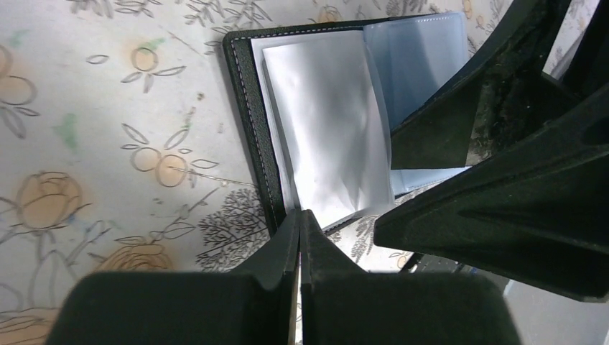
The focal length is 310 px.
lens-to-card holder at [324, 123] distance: 15.3 cm
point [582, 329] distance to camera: 45.1 cm
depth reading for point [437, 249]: 12.6 cm
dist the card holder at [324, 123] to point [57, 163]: 10.7 cm
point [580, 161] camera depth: 8.6 cm
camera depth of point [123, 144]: 11.1 cm
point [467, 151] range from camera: 16.3 cm
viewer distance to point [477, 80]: 14.1 cm
